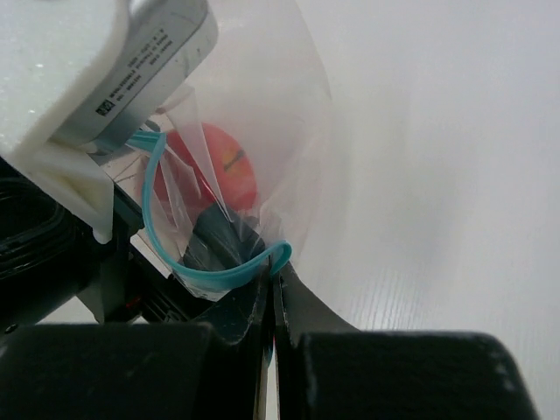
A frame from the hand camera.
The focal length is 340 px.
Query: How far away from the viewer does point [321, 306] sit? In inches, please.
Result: 3.6 in
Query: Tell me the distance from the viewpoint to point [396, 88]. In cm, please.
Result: 29.3 cm
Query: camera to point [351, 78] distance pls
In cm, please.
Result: 29.8 cm
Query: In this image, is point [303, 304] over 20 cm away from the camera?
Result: no
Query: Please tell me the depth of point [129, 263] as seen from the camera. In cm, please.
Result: 14.1 cm
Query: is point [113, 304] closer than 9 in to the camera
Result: yes
